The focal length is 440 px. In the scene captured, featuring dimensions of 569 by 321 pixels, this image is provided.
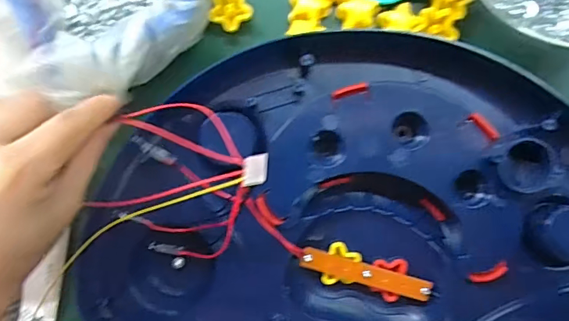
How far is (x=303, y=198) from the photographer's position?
0.28m

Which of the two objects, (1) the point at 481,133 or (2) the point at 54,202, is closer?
(2) the point at 54,202

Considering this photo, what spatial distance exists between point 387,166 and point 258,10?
0.14 m

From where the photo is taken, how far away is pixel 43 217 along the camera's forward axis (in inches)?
8.60

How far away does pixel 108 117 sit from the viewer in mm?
239

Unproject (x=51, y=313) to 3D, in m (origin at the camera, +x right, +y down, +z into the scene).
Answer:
(-0.165, 0.108, 0.302)

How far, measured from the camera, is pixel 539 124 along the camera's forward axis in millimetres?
261

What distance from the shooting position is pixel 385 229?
1.027 ft

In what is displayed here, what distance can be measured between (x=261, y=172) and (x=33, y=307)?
0.669 feet

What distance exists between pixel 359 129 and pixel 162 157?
0.396 feet

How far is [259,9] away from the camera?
0.32 metres

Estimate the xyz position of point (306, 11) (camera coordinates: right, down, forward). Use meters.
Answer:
(0.014, -0.096, 0.297)

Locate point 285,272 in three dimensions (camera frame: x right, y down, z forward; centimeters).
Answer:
(0.0, 7.1, 27.6)

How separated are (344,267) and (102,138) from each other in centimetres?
16.3

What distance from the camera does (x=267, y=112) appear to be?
0.28m

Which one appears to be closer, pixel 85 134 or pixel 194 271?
pixel 85 134

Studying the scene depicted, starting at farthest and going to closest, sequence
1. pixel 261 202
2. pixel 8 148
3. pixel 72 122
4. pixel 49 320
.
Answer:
pixel 49 320
pixel 261 202
pixel 72 122
pixel 8 148

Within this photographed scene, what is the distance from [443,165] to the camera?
0.899 ft

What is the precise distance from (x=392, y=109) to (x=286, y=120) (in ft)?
0.21

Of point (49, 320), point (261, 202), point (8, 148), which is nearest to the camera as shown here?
point (8, 148)

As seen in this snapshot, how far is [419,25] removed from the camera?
29.5 centimetres

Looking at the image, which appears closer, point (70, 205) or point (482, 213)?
point (70, 205)

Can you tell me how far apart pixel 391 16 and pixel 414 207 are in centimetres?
12.4
